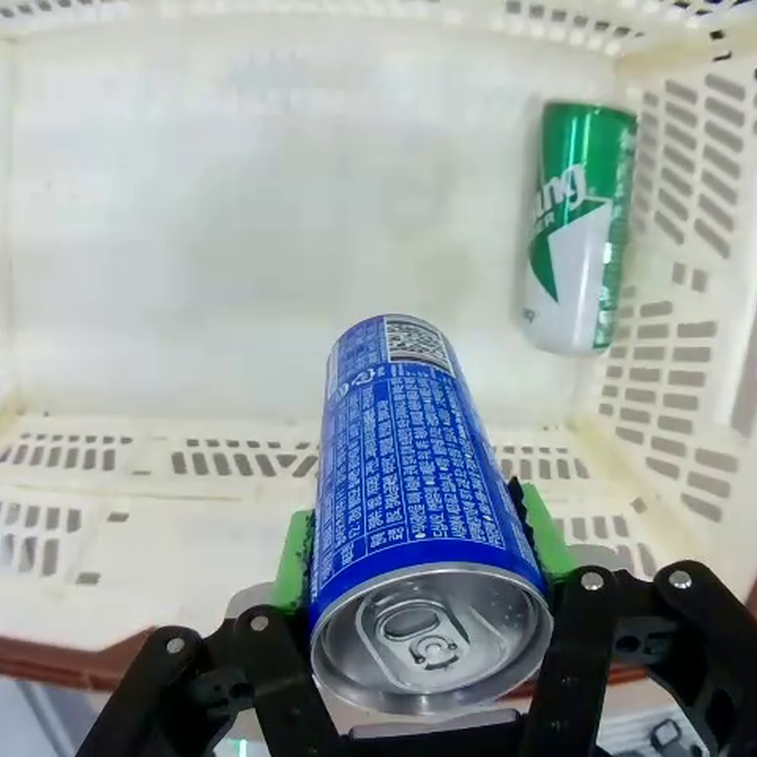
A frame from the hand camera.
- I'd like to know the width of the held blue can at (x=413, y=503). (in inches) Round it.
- 2 inches
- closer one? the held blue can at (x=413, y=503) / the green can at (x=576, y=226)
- the held blue can
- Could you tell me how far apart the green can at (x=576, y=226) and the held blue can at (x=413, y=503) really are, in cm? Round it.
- 21 centimeters
